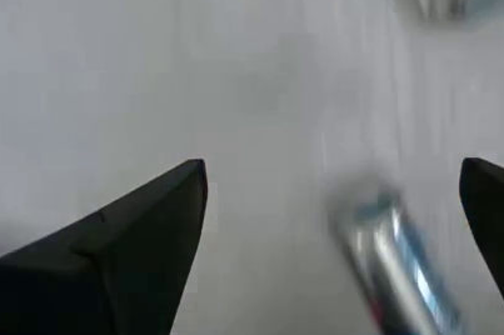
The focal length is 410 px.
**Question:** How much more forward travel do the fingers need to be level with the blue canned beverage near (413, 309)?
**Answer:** 8.9 cm

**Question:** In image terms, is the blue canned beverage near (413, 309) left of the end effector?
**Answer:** no

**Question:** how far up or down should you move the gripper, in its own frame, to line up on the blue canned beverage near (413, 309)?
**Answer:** down by 13.8 cm

